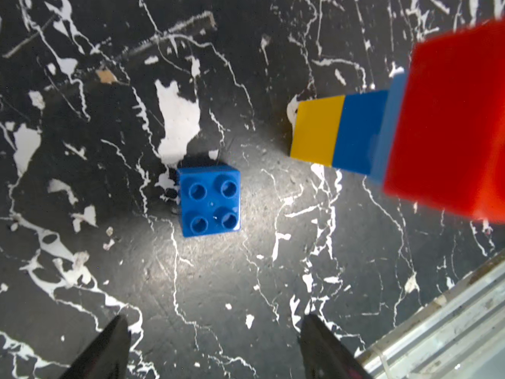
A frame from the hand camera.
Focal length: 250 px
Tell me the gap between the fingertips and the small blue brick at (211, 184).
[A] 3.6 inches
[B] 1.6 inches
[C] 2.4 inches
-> C
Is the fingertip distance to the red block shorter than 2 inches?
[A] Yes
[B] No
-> B
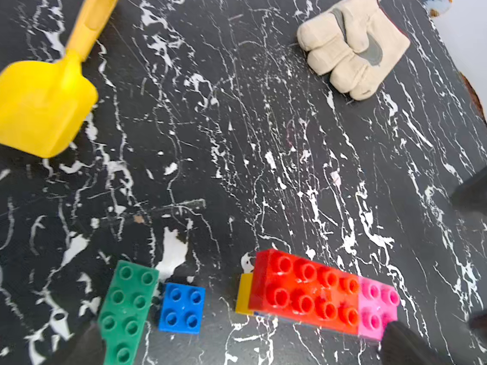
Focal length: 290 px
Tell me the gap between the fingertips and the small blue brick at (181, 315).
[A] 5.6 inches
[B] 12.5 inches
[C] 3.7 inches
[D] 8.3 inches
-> A
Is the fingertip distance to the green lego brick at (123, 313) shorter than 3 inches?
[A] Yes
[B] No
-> B
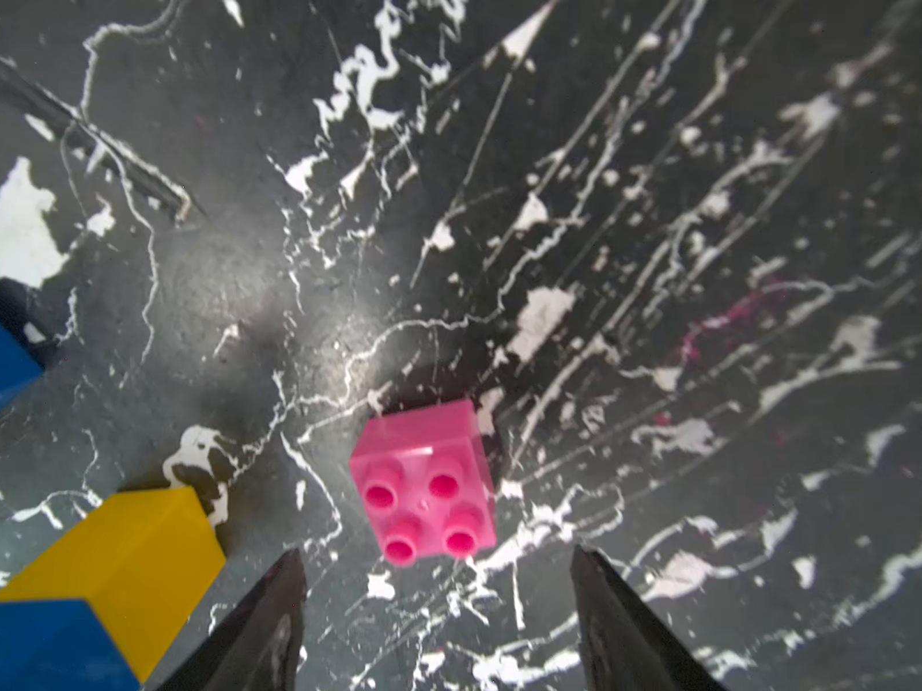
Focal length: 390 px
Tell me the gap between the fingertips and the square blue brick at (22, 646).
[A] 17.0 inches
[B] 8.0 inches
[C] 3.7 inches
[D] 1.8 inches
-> C
